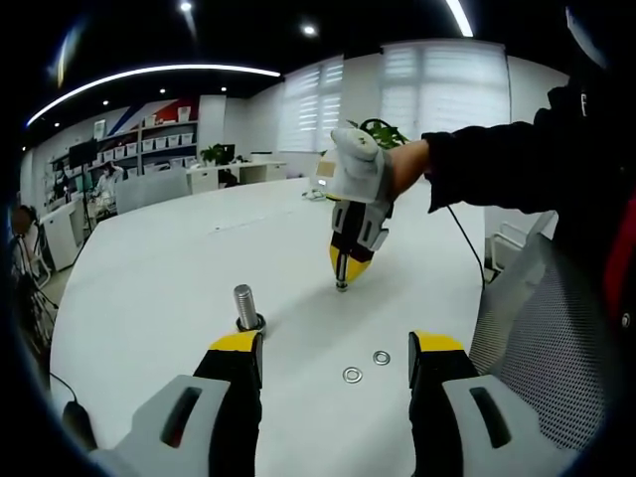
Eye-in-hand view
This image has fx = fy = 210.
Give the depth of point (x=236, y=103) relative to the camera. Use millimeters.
4288 mm

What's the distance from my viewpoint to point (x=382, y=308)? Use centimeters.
27.9 cm

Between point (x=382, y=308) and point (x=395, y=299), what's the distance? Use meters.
0.031 m

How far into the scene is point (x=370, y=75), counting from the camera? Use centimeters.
234.4 cm

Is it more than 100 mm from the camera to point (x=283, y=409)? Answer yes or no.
yes

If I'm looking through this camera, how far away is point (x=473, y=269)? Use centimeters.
39.1 cm

